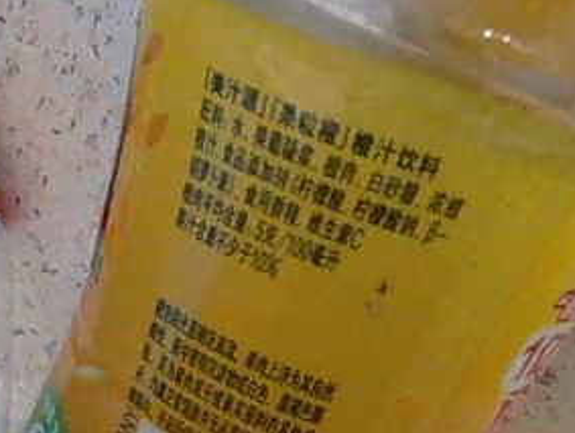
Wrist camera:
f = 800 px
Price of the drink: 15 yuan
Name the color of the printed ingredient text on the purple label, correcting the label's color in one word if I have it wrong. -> Yellow
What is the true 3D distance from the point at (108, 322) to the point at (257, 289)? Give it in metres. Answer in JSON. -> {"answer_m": 0.019}
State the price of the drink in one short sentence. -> The drink costs 15 yuan.
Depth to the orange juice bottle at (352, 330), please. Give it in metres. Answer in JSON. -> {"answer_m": 0.070}
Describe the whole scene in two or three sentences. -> A close-up, slightly blurry view shows a tilted bottle with a yellow label covered in dark Chinese text. Behind it on the left is a pale, speckled surface. Part of some red lettering is visible near the right edge of the label.
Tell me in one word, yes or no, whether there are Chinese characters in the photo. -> Yes
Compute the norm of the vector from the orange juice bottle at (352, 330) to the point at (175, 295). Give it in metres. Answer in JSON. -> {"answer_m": 0.017}
